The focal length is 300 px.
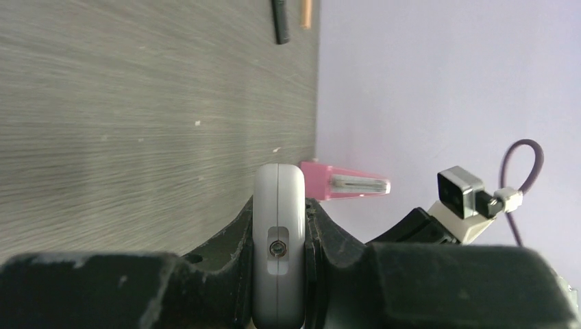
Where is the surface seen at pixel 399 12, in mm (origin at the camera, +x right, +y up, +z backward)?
(278, 388, -748)

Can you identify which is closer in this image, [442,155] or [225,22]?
[225,22]

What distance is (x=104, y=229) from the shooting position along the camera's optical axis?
22.5 centimetres

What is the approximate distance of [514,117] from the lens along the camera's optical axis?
690 millimetres

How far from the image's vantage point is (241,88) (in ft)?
1.352

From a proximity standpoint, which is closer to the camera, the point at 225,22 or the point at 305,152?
the point at 225,22

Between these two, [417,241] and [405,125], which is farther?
[405,125]

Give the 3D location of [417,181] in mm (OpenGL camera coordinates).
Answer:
(333, -44, -773)

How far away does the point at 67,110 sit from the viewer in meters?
0.195

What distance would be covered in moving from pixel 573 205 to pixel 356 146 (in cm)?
50.8

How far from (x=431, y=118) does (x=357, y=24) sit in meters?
0.316

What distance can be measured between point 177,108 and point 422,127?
0.646 meters

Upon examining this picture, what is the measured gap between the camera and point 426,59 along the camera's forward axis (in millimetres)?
738

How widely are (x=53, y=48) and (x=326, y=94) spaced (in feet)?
2.292

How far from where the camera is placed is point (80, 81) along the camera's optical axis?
0.663ft

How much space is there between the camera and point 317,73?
78.3 cm

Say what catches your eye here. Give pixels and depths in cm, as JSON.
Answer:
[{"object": "remote", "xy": [279, 205], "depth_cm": 9.5}]

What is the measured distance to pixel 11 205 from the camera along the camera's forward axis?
0.554ft
